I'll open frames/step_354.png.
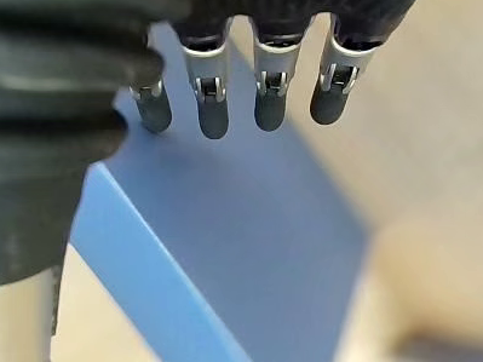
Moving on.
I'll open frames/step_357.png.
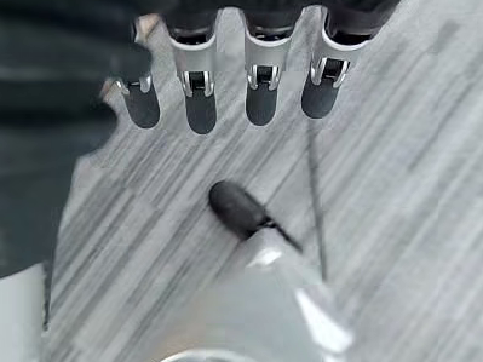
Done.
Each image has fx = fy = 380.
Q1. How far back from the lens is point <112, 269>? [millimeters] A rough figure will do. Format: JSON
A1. {"value_mm": 622}

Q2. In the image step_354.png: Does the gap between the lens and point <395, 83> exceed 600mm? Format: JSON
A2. {"value": false}

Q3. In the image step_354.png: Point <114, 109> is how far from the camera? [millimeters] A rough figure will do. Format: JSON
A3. {"value_mm": 66}

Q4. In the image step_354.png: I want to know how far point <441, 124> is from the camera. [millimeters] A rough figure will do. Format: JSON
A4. {"value_mm": 273}

